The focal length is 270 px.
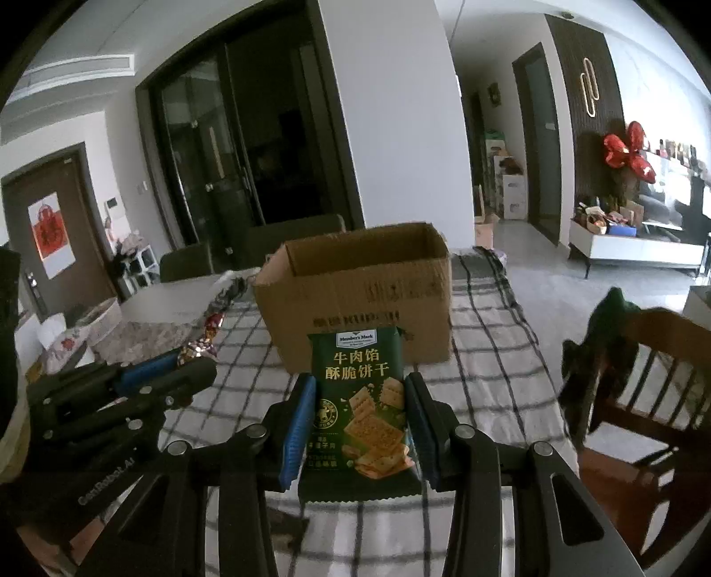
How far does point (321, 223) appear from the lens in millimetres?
783

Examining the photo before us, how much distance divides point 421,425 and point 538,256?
2573mm

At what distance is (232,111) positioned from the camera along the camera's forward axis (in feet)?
4.129

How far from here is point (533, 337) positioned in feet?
1.107

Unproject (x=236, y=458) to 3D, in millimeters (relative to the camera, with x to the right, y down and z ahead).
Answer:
(-35, 43, 62)

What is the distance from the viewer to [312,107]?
1.259 meters

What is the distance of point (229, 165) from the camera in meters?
1.480

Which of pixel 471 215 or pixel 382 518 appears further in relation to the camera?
pixel 471 215

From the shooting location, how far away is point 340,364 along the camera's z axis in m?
0.125

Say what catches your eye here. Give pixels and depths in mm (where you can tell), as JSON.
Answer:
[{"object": "wooden chair", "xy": [644, 377]}, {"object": "green cracker packet", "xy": [362, 399], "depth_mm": 112}]

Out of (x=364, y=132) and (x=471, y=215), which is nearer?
(x=364, y=132)

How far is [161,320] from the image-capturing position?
2.113 ft

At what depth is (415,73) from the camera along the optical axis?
94.6 cm

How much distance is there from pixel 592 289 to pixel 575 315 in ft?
1.493

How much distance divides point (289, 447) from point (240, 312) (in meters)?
0.568

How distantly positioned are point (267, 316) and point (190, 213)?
1.955 meters

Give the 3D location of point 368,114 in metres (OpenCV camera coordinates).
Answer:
(0.042, -0.941, 1.108)

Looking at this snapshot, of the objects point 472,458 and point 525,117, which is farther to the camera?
point 525,117
